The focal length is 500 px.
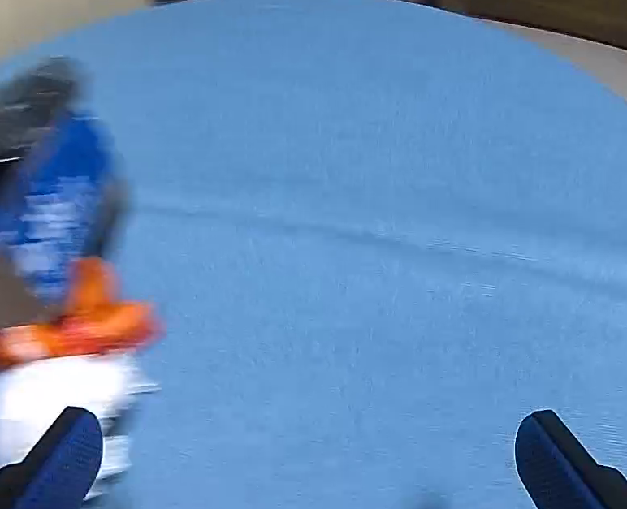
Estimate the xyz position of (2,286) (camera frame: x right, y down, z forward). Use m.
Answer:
(-0.115, 0.012, 0.160)

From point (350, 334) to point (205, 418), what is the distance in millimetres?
69

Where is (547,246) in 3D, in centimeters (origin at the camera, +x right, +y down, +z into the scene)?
(11.9, -0.4, 23.4)

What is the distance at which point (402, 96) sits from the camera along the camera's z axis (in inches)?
13.92

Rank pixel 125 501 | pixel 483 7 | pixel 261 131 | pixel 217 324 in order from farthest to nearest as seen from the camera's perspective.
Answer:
pixel 483 7
pixel 261 131
pixel 217 324
pixel 125 501

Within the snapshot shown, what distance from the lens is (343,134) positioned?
0.319m

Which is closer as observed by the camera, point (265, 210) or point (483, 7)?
point (265, 210)

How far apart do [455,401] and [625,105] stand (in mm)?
318

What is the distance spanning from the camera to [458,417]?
0.175m

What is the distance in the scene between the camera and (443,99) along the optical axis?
1.138ft

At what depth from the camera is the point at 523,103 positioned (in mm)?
342

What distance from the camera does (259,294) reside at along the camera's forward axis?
0.743 feet

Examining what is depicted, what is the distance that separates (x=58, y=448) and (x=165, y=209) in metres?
0.203

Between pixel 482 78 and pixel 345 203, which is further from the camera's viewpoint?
pixel 482 78

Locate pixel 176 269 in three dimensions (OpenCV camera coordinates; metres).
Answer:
(-0.068, 0.007, 0.242)

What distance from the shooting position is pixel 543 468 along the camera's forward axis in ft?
0.298

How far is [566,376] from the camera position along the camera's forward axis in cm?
18.2

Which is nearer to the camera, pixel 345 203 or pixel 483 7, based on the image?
pixel 345 203

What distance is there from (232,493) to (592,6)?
8.277 ft

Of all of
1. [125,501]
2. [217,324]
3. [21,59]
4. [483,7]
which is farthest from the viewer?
[483,7]

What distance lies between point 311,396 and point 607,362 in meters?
0.126

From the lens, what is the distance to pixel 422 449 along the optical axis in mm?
168

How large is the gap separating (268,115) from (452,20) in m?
0.276
